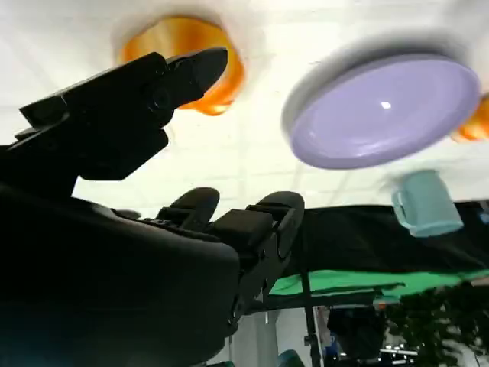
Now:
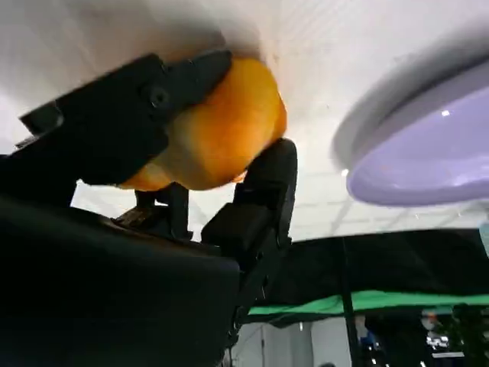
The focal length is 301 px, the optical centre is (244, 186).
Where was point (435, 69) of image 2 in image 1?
[334, 71]
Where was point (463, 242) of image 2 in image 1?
[400, 229]
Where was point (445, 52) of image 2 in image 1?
[337, 62]
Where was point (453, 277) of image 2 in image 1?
[392, 258]
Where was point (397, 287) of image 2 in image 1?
[347, 266]
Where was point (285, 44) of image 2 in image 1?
[253, 52]
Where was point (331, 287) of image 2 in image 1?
[291, 267]
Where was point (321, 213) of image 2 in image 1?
[279, 183]
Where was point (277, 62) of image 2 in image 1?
[249, 61]
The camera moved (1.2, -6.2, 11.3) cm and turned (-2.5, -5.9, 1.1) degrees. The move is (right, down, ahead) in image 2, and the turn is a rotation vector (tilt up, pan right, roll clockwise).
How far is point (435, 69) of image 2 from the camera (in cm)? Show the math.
Match in image 1: (334, 71)
Lens distortion: small
Corrected for the turn = (334, 71) rotated by (2.5, 5.9, -1.1) degrees = (368, 49)
Parallax in x = 368 - 435 = -67 px
Pixels from centre = 368 - 244 = 124 px
Depth = (focal length * move right - pixels from centre * move ahead) / parallax = (301 * 1.2 - 124 * 11.3) / (-67) = (361.2 - 1401.2) / (-67) = -1040 / (-67) = 15.5 cm
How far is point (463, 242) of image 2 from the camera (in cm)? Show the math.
Match in image 1: (400, 229)
Lens distortion: small
Corrected for the turn = (400, 229) rotated by (2.5, 5.9, -1.1) degrees = (441, 214)
Parallax in y = 214 - 242 = -28 px
Pixels from centre = 214 - 186 = 28 px
Depth = (focal length * move down - pixels from centre * move ahead) / parallax = (301 * (-6.2) - 28 * 11.3) / (-28) = (-1866.2 - 316.4) / (-28) = -2182.6 / (-28) = 78.0 cm
